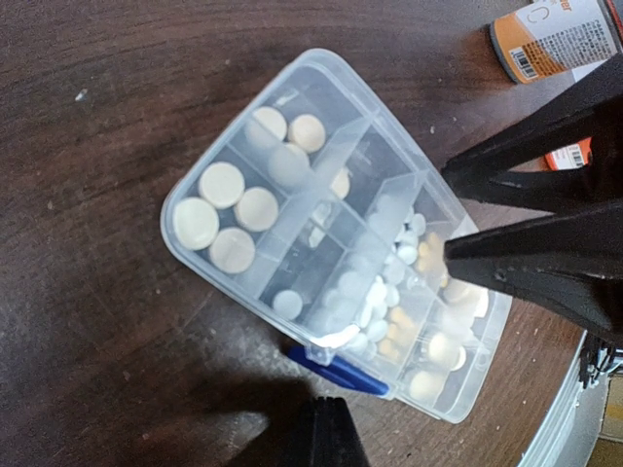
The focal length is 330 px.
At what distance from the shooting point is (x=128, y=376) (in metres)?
0.068

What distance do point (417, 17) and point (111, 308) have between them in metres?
0.177

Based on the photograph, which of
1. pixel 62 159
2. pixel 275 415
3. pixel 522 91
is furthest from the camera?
pixel 522 91

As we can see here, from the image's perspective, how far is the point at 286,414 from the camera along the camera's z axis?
0.298ft

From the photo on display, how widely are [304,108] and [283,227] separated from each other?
0.118 ft

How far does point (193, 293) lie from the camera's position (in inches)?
3.08

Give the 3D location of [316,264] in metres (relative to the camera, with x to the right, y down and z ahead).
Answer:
(-0.001, 0.006, 0.093)

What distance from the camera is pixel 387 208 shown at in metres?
0.100

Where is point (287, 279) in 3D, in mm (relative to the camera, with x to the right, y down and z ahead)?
(-9, 10, 89)

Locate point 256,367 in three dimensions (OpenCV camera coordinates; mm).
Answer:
(-18, 35, 86)

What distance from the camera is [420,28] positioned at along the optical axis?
0.134 m

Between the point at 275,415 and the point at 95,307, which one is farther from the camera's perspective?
the point at 275,415

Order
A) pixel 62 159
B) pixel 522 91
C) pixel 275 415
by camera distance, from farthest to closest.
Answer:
pixel 522 91 > pixel 275 415 > pixel 62 159

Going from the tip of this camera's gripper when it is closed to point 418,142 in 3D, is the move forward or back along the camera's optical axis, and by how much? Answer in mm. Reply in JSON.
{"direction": "forward", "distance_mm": 32}

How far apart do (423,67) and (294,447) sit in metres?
0.155

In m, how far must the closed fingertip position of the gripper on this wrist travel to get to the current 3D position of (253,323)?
0.037

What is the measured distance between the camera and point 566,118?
73 millimetres

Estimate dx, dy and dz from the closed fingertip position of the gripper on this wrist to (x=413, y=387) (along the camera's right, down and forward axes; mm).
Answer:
(30, -4, 8)

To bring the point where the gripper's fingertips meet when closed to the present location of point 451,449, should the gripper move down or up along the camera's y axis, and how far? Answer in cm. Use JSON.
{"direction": "down", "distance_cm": 5.4}

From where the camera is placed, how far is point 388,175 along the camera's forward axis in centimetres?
10.4

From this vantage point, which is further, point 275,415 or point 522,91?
point 522,91

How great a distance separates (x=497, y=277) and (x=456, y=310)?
0.039 metres

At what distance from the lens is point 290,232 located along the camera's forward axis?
84 mm

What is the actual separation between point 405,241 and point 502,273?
0.037 metres

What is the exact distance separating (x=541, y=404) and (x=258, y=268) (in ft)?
0.925

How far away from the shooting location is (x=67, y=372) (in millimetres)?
59
